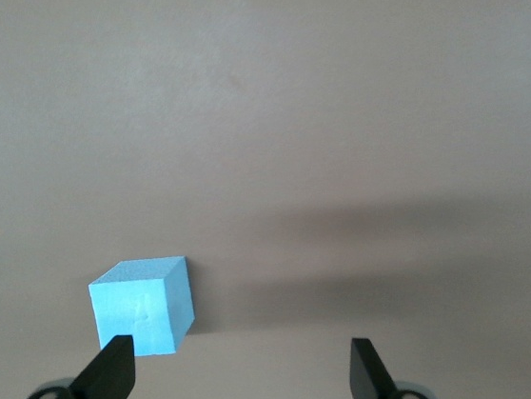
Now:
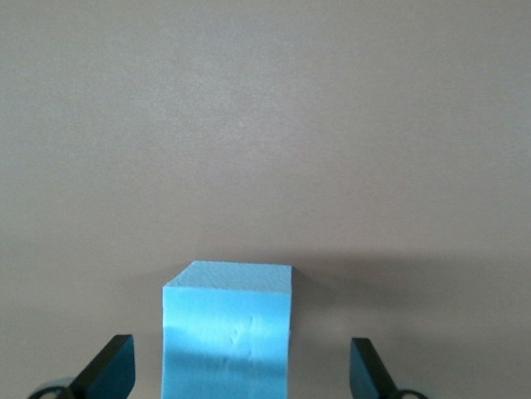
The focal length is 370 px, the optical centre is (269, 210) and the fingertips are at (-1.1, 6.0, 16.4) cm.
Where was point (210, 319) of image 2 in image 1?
[120, 305]
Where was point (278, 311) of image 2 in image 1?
[158, 295]
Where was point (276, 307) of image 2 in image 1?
[156, 291]
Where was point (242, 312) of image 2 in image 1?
[137, 297]
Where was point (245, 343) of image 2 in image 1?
[143, 322]
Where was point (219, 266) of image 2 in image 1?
[134, 263]
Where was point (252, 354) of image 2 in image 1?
[149, 330]
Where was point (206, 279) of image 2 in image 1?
[118, 275]
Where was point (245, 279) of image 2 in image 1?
[143, 272]
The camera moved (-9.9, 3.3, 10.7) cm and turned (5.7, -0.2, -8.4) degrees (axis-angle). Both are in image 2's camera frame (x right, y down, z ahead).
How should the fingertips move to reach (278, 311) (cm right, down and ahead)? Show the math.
Match in image 1: (158, 295)
Lens distortion: small
Corrected for the turn = (158, 295) rotated by (-5.7, 0.2, 8.4) degrees = (142, 317)
Parallax in x = 142 − 278 = -136 px
Pixels from centre = 142 − 269 = -127 px
Depth = (focal length × move right − pixels from centre × move ahead) / parallax = (370 × (-9.9) − (-127) × 10.7) / (-136) = (-3663 − (-1358.9)) / (-136) = -2304.1 / (-136) = 16.9 cm
Right of the camera = (x − centre x) × depth / focal length = (278 − 269) × 16.9 / 370 = 0.4 cm
Down from the camera = (y − centre y) × depth / focal length = (311 − 210) × 16.9 / 370 = 4.6 cm
From the fingertips = (right, down, depth) − fingertips = (0.4, 4.6, 16.9) − (-1.1, 6.0, 16.4) = (1.5, -1.4, 0.5) cm
Between the fingers? maybe
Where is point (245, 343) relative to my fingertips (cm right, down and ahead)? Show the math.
Match in image 1: (143, 322)
Lens distortion: small
Corrected for the turn = (143, 322) rotated by (-5.7, 0.2, 8.4) degrees = (122, 343)
Parallax in x = 122 − 245 = -123 px
Pixels from centre = 122 − 269 = -147 px
Depth = (focal length × move right − pixels from centre × move ahead) / parallax = (370 × (-9.9) − (-147) × 10.7) / (-123) = (-3663 − (-1572.9)) / (-123) = -2090.1 / (-123) = 17.0 cm
Right of the camera = (x − centre x) × depth / focal length = (245 − 269) × 17.0 / 370 = -1.1 cm
Down from the camera = (y − centre y) × depth / focal length = (343 − 210) × 17.0 / 370 = 6.1 cm
From the fingertips = (right, down, depth) − fingertips = (-1.1, 6.1, 17.0) − (-1.1, 6.0, 16.4) = (0.0, 0.1, 0.6) cm
Between the fingers? maybe
